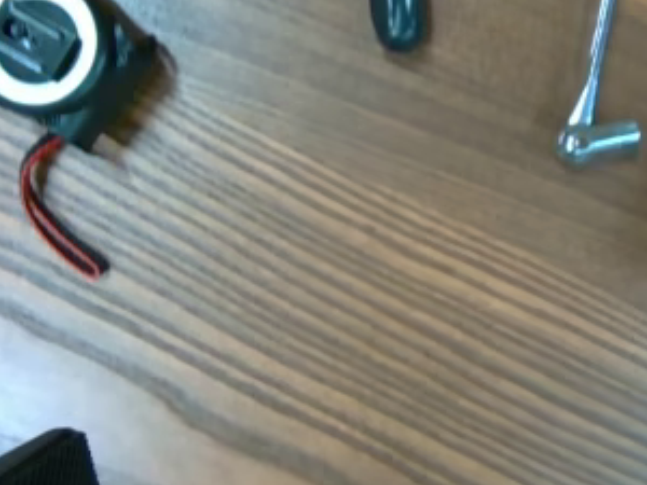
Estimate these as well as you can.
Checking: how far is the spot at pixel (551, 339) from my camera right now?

29.9 cm.

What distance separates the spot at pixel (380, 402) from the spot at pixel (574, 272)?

10.2 cm.

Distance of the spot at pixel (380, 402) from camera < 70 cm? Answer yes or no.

Yes.

